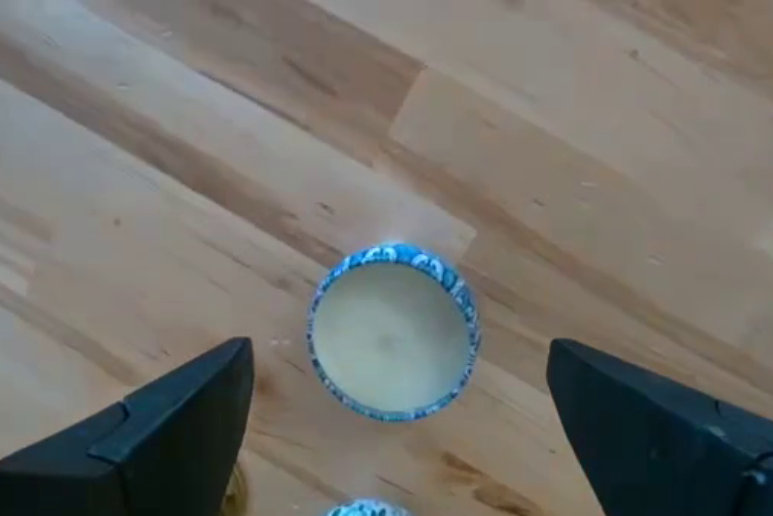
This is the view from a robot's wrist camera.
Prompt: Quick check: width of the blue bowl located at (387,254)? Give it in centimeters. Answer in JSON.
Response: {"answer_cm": 6.0}

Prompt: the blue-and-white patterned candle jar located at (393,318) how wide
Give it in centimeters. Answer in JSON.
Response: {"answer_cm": 5.9}

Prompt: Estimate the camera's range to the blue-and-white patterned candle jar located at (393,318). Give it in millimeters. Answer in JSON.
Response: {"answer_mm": 173}

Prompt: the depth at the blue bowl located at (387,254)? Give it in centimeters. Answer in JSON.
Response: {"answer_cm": 17.0}

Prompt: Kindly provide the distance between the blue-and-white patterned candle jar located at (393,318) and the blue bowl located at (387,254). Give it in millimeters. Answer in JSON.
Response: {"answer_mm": 23}

